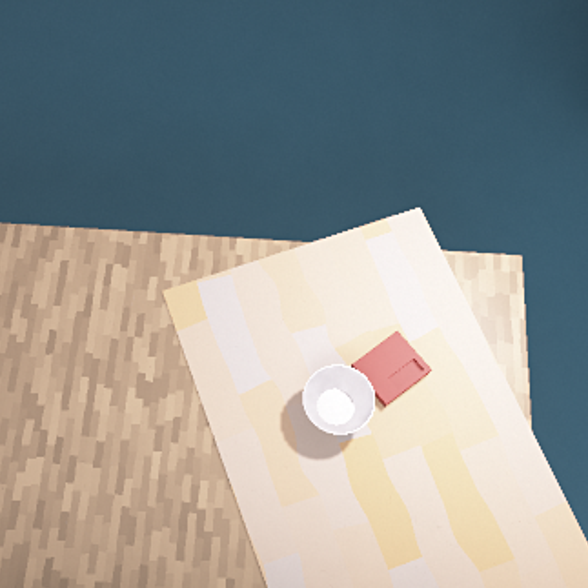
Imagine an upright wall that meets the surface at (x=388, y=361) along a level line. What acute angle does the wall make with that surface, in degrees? 89
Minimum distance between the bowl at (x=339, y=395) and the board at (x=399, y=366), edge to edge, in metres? 0.017
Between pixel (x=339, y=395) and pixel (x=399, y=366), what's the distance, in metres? 0.087
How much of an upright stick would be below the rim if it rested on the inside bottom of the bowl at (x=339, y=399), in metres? 0.035
